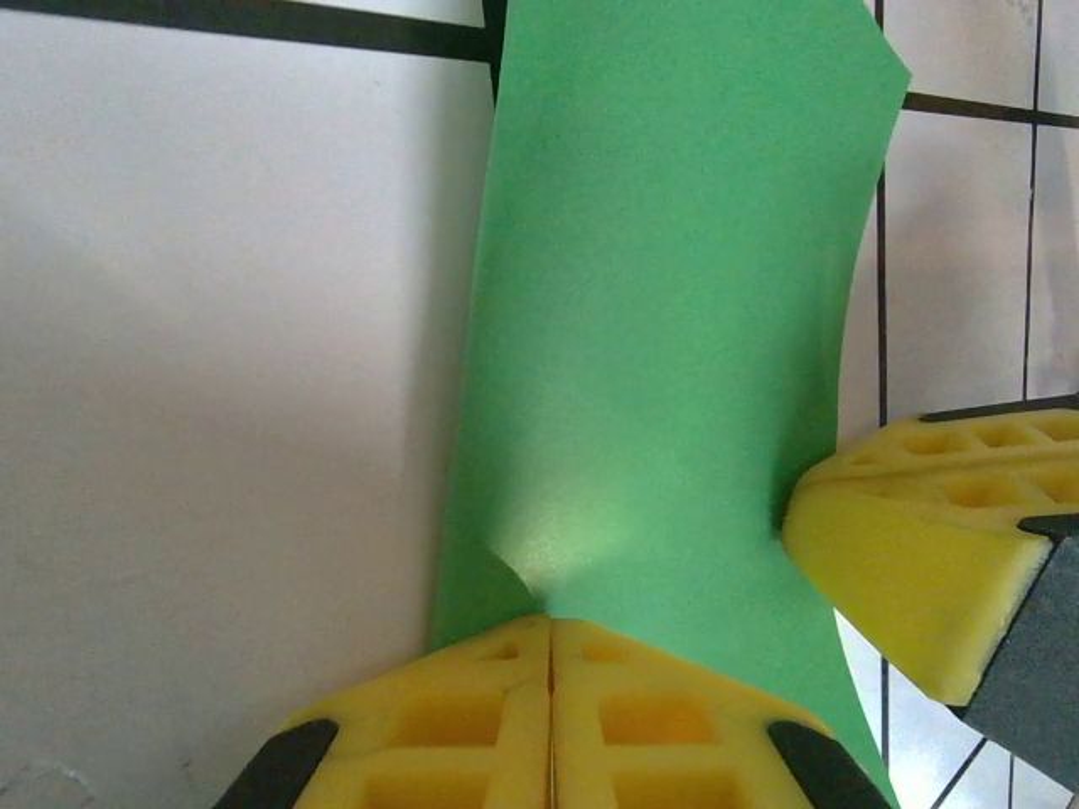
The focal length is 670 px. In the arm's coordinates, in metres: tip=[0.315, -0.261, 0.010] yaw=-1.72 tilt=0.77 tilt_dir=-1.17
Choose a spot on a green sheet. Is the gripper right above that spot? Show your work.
Green sheet: pixel (687, 150)
Going straight down, the gripper lands at: (539, 647)
Gap right in the picture ≈ 0.027 m
Gap up in the picture ≈ 0.073 m
Picture right, in the arm's axes = (cos(yaw), sin(yaw)) = (cos(-1.72), sin(-1.72)) = (-0.149, -0.989)
Picture up, in the arm's axes = (-sin(yaw), cos(yaw)) = (0.989, -0.149)
Move = gap right × picture right + gap up × picture up = 0.027 × (-0.149, -0.989) + 0.073 × (0.989, -0.149) = (0.068, -0.038) m
Target = tip + move = (0.315, -0.261) + (0.068, -0.038) = (0.383, -0.299) m
Length of the move = √(0.068² + (-0.038)²) = 0.078 m
Lined up (within 0.02 m)? 0.078 ≥ 0.02, so no
